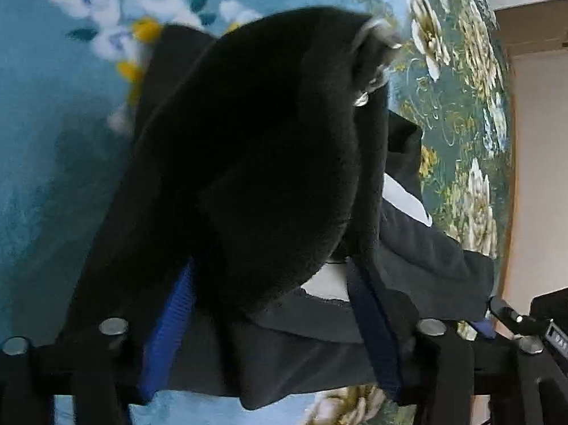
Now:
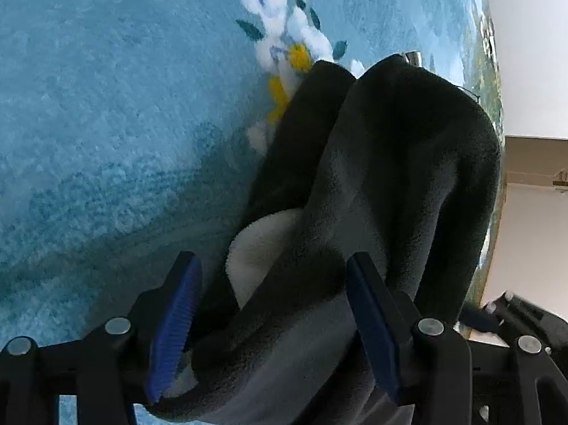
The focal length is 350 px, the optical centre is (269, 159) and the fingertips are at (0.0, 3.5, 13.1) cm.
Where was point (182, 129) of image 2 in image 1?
[44, 148]
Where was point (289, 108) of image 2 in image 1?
[145, 83]
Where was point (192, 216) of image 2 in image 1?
[79, 216]
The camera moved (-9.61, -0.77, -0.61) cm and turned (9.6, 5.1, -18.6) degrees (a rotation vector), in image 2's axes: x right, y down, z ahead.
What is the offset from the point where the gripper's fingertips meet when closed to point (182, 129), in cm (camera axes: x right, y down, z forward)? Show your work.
Same point in image 1: (44, 148)
Lens distortion: too large to triangulate
Depth ≈ 16.5 cm
Right of the camera = (x - centre x) × depth / focal length = (182 - 269) × 16.5 / 350 = -4.1 cm
Down from the camera = (y - centre y) × depth / focal length = (129 - 159) × 16.5 / 350 = -1.4 cm
Offset = (right, down, depth) - fingertips = (-4.1, -1.4, 16.5) - (0.0, 3.5, 13.1) = (-4.1, -4.9, 3.4) cm
Between the fingers? no
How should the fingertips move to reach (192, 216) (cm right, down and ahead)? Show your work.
Same point in image 1: (79, 216)
Lens distortion: too large to triangulate
Depth ≈ 17.1 cm
Right of the camera = (x - centre x) × depth / focal length = (192 - 269) × 17.1 / 350 = -3.8 cm
Down from the camera = (y - centre y) × depth / focal length = (216 - 159) × 17.1 / 350 = 2.8 cm
Offset = (right, down, depth) - fingertips = (-3.8, 2.8, 17.1) - (0.0, 3.5, 13.1) = (-3.8, -0.7, 4.0) cm
Between the fingers? no
